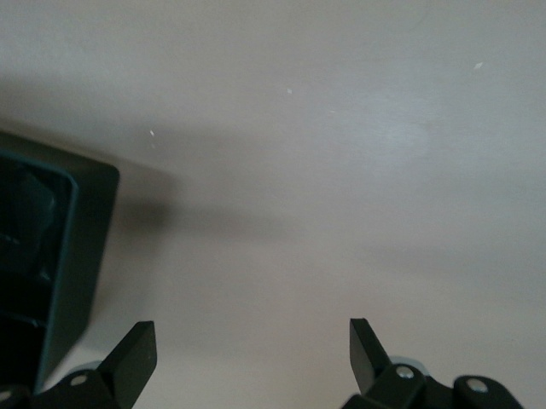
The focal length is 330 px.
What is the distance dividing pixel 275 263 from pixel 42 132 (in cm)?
29.9

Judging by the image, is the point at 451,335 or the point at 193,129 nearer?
the point at 193,129

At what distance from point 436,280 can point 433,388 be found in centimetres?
32.7

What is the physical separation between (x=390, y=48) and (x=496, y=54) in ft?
0.37

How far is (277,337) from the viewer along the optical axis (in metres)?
0.41

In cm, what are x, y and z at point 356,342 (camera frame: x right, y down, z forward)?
(3.3, 5.6, 13.5)

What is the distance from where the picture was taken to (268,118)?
357mm

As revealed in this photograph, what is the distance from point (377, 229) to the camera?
38.2cm

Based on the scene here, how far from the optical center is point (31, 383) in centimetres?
32.7

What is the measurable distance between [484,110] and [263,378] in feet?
1.35

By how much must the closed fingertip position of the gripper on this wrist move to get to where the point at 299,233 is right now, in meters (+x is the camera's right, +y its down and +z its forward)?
(0.038, -0.028, 0.220)

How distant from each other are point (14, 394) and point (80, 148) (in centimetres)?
32.5

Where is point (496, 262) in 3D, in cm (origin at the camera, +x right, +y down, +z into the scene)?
(26.3, 6.8, 38.9)

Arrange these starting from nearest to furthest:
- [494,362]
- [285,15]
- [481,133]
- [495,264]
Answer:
1. [285,15]
2. [481,133]
3. [495,264]
4. [494,362]

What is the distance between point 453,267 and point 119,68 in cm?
43.9

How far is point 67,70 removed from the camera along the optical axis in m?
0.35

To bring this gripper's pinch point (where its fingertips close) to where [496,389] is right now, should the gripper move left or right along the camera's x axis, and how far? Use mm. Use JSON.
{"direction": "right", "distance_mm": 74}

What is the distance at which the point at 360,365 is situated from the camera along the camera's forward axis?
0.427 feet

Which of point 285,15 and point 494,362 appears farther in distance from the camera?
point 494,362

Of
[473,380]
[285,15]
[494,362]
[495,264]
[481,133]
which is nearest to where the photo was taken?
[473,380]

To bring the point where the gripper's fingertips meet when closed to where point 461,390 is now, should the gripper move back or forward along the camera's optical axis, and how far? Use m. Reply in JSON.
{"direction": "back", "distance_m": 0.069}

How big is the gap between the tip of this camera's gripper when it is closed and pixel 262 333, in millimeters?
267

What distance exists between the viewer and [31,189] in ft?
1.15

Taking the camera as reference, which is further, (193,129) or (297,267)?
(297,267)

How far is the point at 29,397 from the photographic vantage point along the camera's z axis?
4.03 inches

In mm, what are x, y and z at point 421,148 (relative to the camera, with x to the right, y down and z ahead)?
(161, -63, 362)

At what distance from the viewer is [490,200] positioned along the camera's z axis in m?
0.37
